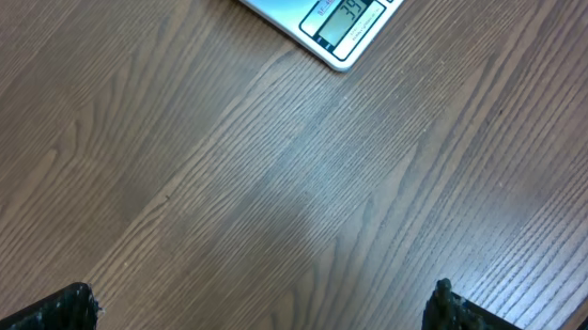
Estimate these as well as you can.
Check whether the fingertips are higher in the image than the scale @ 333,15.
No.
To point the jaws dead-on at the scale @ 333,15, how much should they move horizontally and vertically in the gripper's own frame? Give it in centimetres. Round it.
Right by 7 centimetres; up by 6 centimetres.
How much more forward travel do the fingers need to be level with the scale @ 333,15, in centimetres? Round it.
About 29 centimetres.
